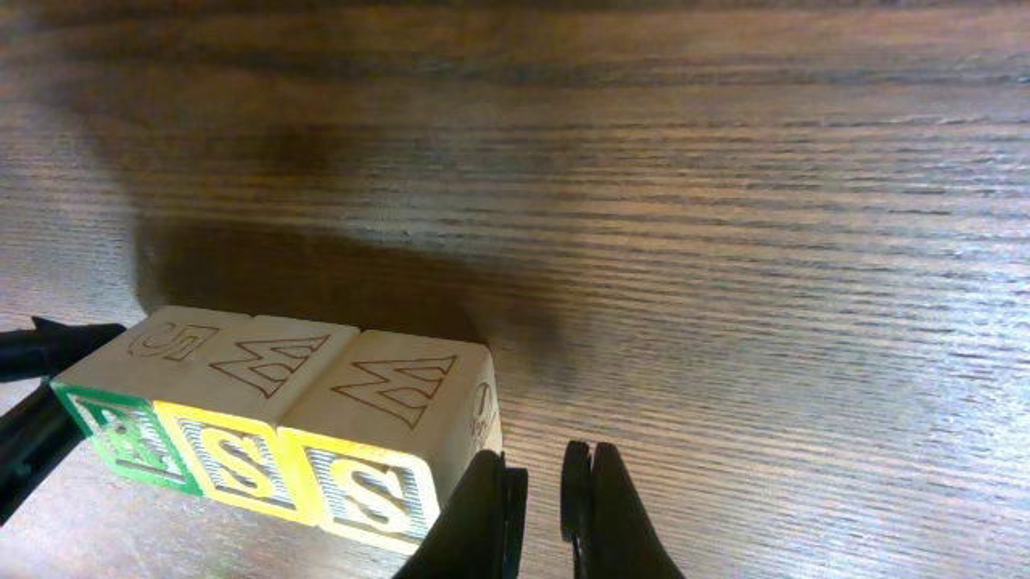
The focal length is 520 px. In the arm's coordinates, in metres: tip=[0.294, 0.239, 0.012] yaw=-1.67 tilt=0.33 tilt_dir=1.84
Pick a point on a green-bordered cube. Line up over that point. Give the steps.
Green-bordered cube: at (116, 418)
Where the gripper would land: (539, 402)
Error right in the image ≈ -0.083 m
Error up in the image ≈ -0.001 m
Image right, in the arm's axes = (cos(yaw), sin(yaw)) = (cos(-1.67), sin(-1.67)) = (-0.099, -0.995)
Image up, in the arm's axes = (-sin(yaw), cos(yaw)) = (0.995, -0.099)
Move = error right × image right + error up × image up = -0.083 × (-0.099, -0.995) + (-0.001) × (0.995, -0.099) = (0.007, 0.083) m
Target = tip + move = (0.294, 0.239) + (0.007, 0.083) = (0.301, 0.322) m
Length of the move = √(0.007² + 0.083²) = 0.083 m
Lined up before moving (within 0.02 m)? 0.083 ≥ 0.02, so no
